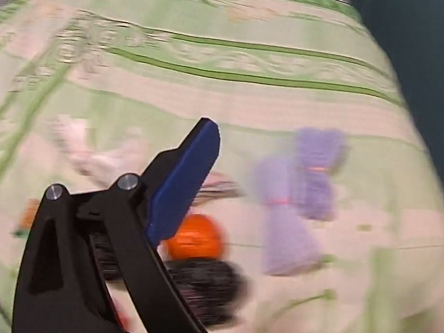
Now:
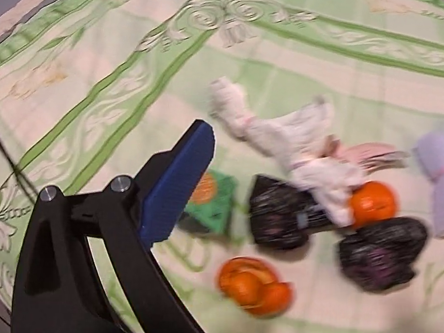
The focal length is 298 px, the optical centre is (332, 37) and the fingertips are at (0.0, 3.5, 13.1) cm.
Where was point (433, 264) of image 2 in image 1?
[267, 302]
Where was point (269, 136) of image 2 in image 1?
[101, 169]
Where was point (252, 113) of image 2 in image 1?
[90, 148]
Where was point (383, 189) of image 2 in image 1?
[206, 223]
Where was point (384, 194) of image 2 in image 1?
[204, 228]
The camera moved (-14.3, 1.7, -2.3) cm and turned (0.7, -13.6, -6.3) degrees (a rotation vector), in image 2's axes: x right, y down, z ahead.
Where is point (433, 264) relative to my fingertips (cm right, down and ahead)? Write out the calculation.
Same point in image 1: (267, 302)
Lens distortion: too large to triangulate
Depth by eye ≈ 22.3 cm
Right of the camera ≈ 10.2 cm
Down from the camera ≈ 23.0 cm
Offset = (right, down, depth) - fingertips = (10.2, 23.0, 22.3) - (0.0, 3.5, 13.1) = (10.2, 19.5, 9.2) cm
Between the fingers? no
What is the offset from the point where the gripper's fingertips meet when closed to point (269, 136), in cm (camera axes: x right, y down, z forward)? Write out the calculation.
Same point in image 1: (101, 169)
Lens distortion: too large to triangulate
Depth by eye ≈ 31.0 cm
Right of the camera ≈ -6.9 cm
Down from the camera ≈ 10.9 cm
Offset = (right, down, depth) - fingertips = (-6.9, 10.9, 31.0) - (0.0, 3.5, 13.1) = (-6.9, 7.4, 17.9) cm
Between the fingers? no
